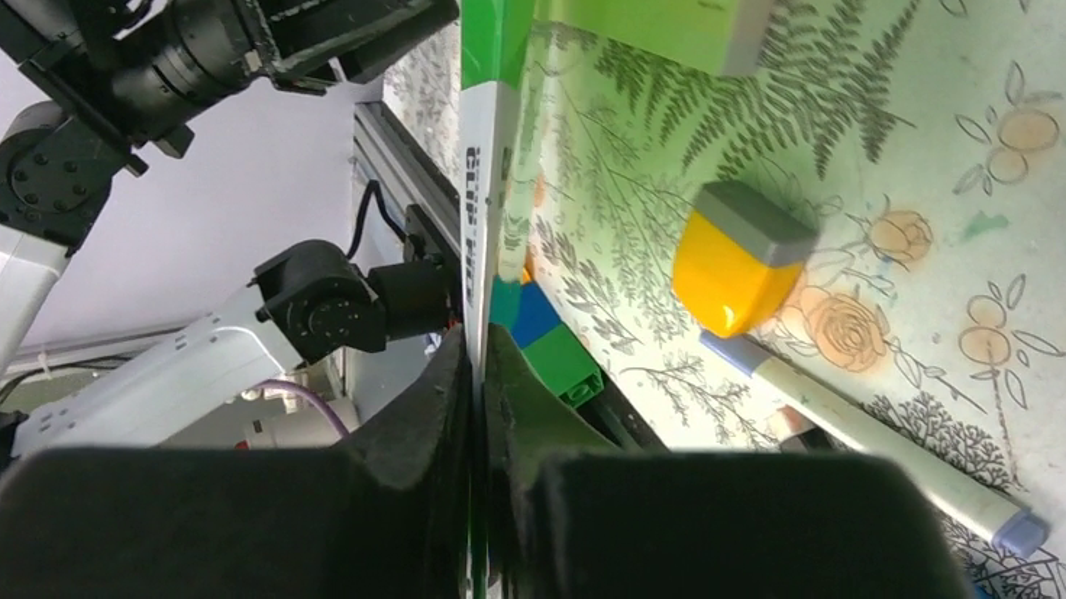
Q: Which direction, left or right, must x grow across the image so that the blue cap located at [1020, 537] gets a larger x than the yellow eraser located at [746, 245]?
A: right
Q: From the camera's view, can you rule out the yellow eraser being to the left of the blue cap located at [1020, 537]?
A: no
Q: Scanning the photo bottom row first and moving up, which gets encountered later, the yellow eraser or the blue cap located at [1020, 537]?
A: the yellow eraser
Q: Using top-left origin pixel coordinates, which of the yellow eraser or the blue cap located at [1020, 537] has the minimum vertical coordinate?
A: the yellow eraser
